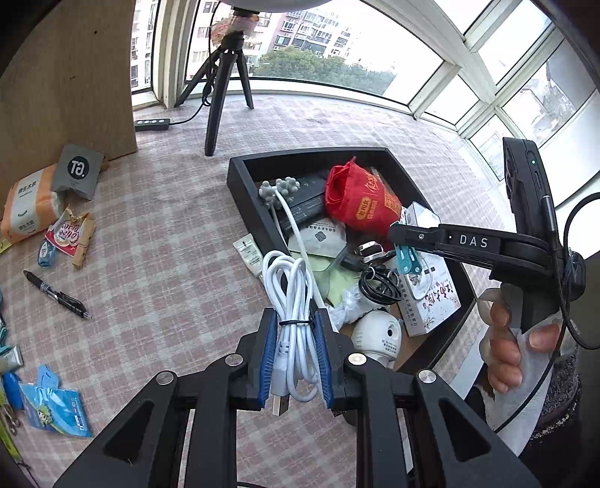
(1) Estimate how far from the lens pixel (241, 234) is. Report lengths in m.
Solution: 0.260
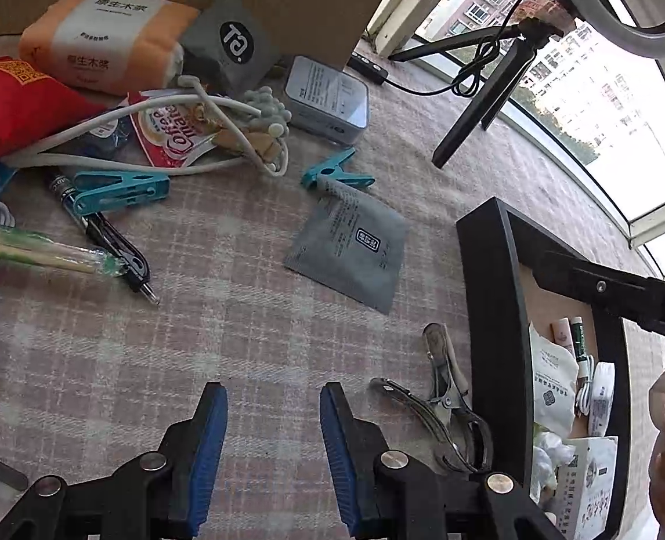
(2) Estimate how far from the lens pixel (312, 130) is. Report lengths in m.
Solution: 0.241
